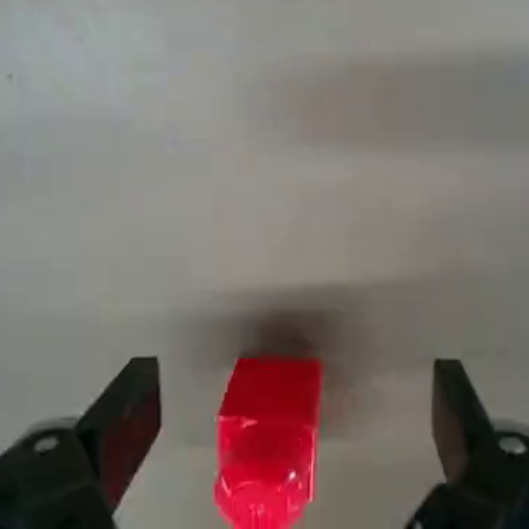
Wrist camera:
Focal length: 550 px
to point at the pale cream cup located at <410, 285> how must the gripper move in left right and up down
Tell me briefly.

There isn't a pale cream cup in this view.

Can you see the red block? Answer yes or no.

Yes.

